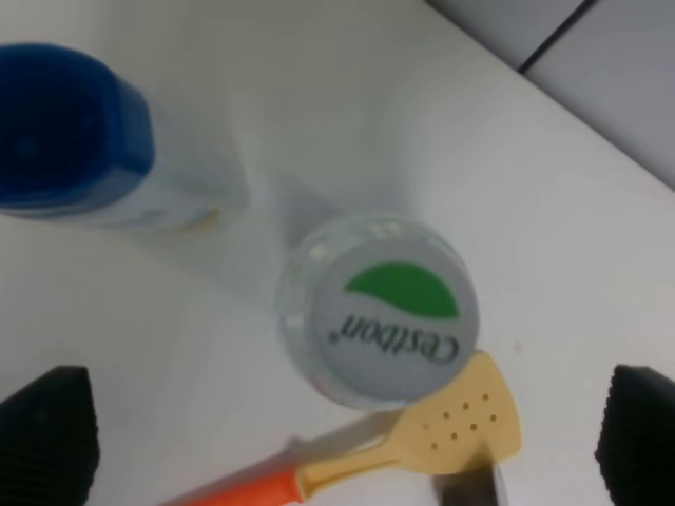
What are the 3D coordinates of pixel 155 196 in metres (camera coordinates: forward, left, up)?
(0.160, 0.046, 0.014)

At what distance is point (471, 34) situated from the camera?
0.969 feet

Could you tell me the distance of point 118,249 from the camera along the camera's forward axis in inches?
11.32

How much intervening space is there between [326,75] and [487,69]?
2.84 inches

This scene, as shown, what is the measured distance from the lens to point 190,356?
28.9 centimetres

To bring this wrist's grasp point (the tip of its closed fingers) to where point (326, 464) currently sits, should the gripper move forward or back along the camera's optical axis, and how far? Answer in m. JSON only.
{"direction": "forward", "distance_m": 0.158}

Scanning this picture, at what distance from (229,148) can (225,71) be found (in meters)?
0.034

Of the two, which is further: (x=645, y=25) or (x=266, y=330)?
(x=266, y=330)

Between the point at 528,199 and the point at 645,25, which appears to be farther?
the point at 528,199

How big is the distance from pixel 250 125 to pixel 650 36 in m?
0.163

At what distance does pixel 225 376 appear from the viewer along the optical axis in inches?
11.39

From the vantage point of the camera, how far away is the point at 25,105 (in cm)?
12.5

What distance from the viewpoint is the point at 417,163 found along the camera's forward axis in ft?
0.949

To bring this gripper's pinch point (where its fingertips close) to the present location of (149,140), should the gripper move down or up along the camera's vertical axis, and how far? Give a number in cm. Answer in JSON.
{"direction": "up", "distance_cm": 5.4}

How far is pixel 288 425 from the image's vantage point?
290 mm

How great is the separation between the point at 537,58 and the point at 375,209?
9.8 centimetres

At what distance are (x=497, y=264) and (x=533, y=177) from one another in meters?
0.042

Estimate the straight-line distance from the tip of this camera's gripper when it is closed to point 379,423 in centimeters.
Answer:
17.3

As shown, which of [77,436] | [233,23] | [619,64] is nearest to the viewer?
[77,436]

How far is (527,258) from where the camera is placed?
0.956 feet

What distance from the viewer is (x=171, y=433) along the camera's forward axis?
0.289 metres

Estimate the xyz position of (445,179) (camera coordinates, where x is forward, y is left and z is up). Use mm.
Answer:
(290, -48, 33)

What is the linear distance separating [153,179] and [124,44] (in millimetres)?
164

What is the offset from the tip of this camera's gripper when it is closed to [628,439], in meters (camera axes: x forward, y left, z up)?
(-0.008, -0.048, -0.002)

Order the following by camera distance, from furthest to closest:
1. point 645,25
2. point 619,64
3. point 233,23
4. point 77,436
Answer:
1. point 233,23
2. point 619,64
3. point 645,25
4. point 77,436

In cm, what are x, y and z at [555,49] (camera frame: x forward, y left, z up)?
(27.6, -9.2, 8.7)
